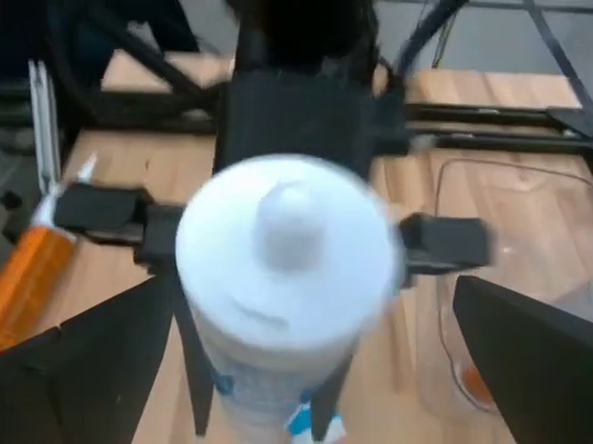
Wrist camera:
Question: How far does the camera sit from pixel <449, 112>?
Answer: About 23.7 in from the camera.

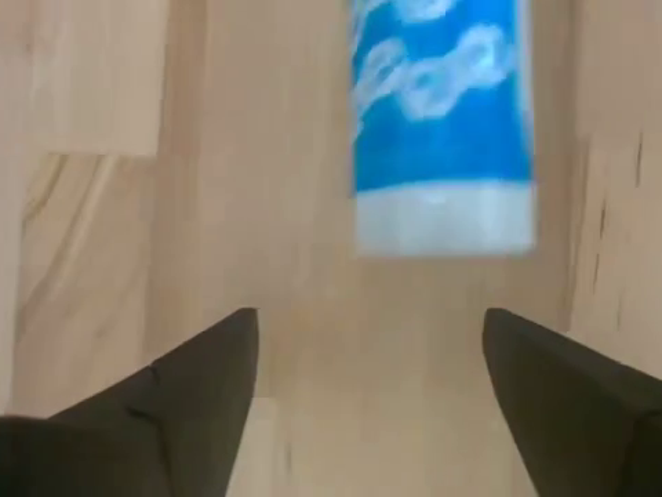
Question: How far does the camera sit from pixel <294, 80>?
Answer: About 5.9 in from the camera.

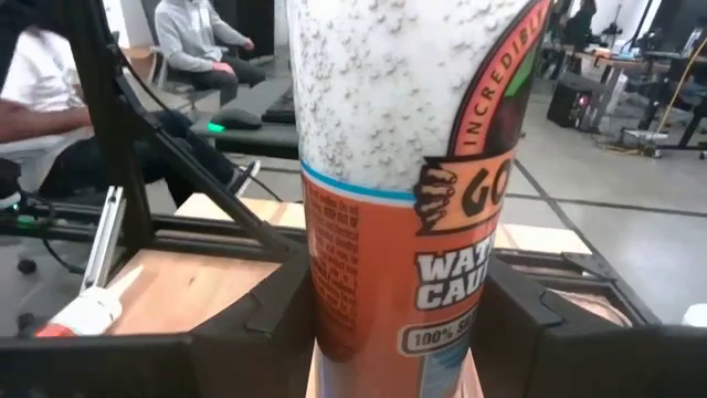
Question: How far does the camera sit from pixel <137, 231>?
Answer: About 21.2 in from the camera.

